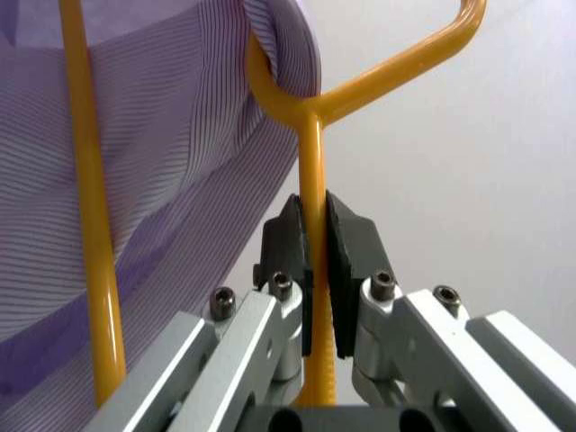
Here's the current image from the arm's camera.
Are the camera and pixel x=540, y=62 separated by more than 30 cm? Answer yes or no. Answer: Yes.
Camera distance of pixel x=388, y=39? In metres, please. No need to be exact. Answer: About 0.77 m.
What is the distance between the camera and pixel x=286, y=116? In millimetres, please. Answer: About 128 mm.
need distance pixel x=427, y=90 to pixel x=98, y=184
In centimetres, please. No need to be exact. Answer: About 77 cm.
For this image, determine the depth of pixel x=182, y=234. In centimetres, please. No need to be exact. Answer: About 16 cm.
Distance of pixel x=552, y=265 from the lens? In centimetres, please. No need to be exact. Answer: About 60 cm.
